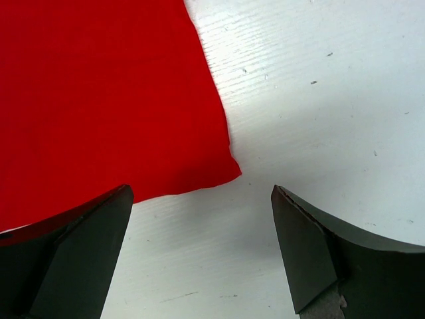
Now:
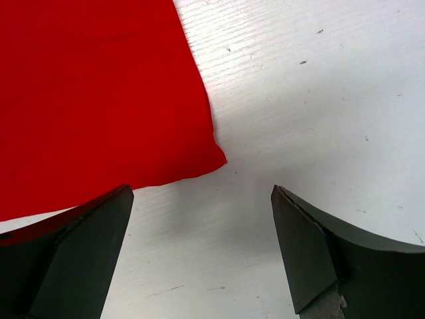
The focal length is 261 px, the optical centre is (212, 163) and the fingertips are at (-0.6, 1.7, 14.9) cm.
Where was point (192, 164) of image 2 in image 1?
[209, 175]
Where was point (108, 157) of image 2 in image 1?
[130, 168]
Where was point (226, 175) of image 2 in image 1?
[240, 186]
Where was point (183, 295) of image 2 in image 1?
[196, 302]
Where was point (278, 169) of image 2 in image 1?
[290, 181]
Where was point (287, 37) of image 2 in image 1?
[299, 59]
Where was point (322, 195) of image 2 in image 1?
[331, 206]
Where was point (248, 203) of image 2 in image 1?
[261, 213]
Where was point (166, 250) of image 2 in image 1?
[181, 257]
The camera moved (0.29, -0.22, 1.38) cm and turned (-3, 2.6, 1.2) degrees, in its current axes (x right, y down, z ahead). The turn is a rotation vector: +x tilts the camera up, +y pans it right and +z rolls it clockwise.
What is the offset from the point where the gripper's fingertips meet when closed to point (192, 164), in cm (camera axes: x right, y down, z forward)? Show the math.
In image 1: (209, 175)
Lens distortion: small
Without the rotation = (209, 175) rotated by (3, -2.6, -1.2) degrees = (197, 162)
Parallax in x = 197 - 192 = 5 px, too small to triangulate
Estimated depth ≈ 19.5 cm
Right of the camera = (x - centre x) * depth / focal length = (192 - 212) * 19.5 / 261 = -1.5 cm
Down from the camera = (y - centre y) * depth / focal length = (164 - 163) * 19.5 / 261 = 0.1 cm
From the fingertips = (right, down, depth) - fingertips = (-1.5, 0.1, 19.5) - (-0.6, 1.7, 14.9) = (-0.9, -1.6, 4.6) cm
Would closing now pinch that exact spot? no
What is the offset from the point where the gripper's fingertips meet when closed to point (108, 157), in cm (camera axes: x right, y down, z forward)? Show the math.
In image 1: (130, 168)
Lens distortion: small
Without the rotation = (130, 168) rotated by (3, -2.6, -1.2) degrees = (117, 156)
Parallax in x = 117 - 108 = 9 px, too small to triangulate
Estimated depth ≈ 19.4 cm
Right of the camera = (x - centre x) * depth / focal length = (108 - 212) * 19.4 / 261 = -7.7 cm
Down from the camera = (y - centre y) * depth / focal length = (157 - 163) * 19.4 / 261 = -0.4 cm
From the fingertips = (right, down, depth) - fingertips = (-7.7, -0.4, 19.4) - (-0.6, 1.7, 14.9) = (-7.1, -2.1, 4.5) cm
Would closing now pinch that exact spot? no
